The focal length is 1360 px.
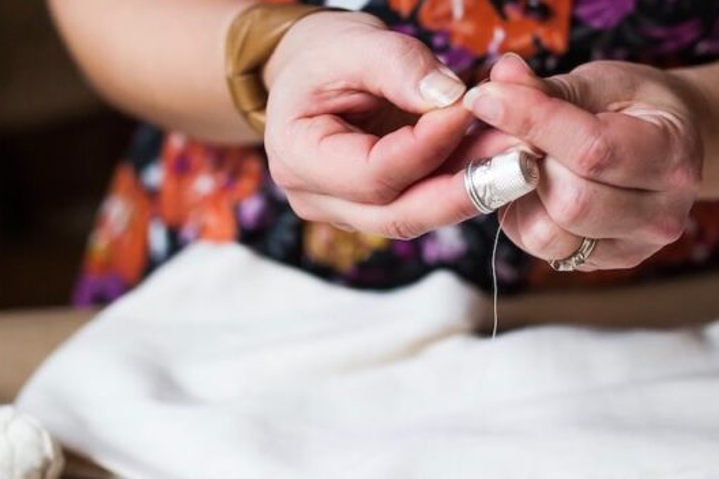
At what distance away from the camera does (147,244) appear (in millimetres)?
1002

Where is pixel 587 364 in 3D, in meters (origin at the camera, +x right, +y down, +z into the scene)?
(0.13, 0.07, 0.74)

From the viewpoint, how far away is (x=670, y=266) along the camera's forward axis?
3.13ft

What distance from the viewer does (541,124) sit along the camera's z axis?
558 millimetres

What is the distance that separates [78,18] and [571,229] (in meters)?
0.42

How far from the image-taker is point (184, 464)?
70cm

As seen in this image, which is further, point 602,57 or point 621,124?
point 602,57

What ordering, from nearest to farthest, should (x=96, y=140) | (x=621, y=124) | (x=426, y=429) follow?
(x=621, y=124)
(x=426, y=429)
(x=96, y=140)

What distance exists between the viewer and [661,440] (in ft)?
2.23

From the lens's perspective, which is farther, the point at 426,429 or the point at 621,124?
the point at 426,429

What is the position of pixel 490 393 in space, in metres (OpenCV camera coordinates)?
(0.07, 0.08, 0.73)

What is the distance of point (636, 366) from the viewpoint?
2.43ft

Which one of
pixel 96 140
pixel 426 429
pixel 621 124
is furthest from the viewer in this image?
pixel 96 140

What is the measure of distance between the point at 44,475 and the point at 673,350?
0.35 m

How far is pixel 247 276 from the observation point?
2.75ft

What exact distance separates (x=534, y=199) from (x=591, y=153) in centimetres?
5

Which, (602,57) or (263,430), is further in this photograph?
(602,57)

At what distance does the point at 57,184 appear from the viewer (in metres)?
2.36

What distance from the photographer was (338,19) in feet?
2.17

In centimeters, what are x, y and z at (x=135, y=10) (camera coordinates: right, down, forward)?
(-14, -14, 84)

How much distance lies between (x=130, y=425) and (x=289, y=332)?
110 mm

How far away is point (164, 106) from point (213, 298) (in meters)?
0.13

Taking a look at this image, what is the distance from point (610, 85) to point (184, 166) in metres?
0.43
